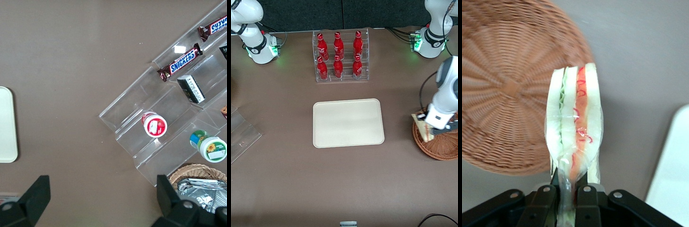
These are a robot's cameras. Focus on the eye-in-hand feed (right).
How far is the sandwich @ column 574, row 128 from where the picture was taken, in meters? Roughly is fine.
~0.16 m
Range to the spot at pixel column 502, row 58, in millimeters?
~320 mm
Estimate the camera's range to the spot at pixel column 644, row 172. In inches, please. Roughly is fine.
~14 in
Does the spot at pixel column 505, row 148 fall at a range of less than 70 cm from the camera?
yes
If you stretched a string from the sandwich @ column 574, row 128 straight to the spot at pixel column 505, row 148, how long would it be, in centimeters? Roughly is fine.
~23 cm
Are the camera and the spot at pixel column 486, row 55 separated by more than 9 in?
yes
